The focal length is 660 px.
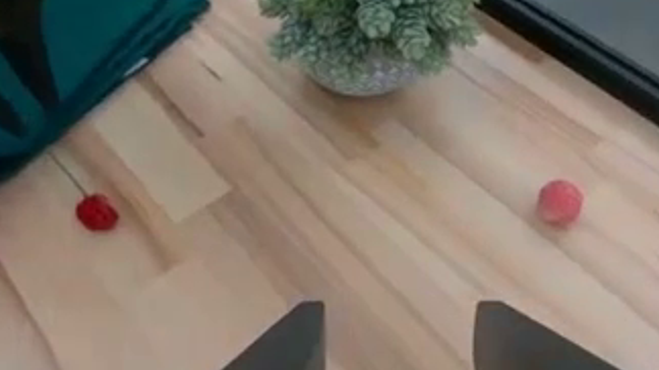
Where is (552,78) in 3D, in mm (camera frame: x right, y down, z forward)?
(162, -77, 478)

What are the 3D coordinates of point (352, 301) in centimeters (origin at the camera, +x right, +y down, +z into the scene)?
(1.3, 6.5, 36.7)

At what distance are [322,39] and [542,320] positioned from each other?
20.6 centimetres

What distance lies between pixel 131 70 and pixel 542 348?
44.6 cm

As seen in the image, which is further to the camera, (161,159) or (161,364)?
(161,159)

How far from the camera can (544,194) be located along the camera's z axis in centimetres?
39.4

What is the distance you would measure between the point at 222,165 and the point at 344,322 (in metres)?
0.137

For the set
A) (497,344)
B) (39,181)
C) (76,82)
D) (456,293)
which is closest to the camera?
(497,344)

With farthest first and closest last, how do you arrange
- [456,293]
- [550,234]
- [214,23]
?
[214,23], [550,234], [456,293]

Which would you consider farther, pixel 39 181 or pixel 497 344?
pixel 39 181

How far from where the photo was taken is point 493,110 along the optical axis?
45.8 cm

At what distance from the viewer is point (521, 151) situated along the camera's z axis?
17.12 inches

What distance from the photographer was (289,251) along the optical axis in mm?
388

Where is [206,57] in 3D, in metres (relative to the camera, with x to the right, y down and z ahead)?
(-0.091, -0.094, 0.498)

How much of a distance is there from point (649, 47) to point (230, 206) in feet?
5.581

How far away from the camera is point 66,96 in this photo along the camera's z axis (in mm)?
454

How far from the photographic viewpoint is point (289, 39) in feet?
1.339

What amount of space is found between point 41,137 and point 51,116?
1.7cm

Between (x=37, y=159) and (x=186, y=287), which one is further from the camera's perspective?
(x=37, y=159)

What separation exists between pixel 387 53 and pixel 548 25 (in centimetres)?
16.9

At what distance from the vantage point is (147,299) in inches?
14.59

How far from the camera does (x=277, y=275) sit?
0.378 metres

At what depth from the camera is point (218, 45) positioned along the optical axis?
506 mm
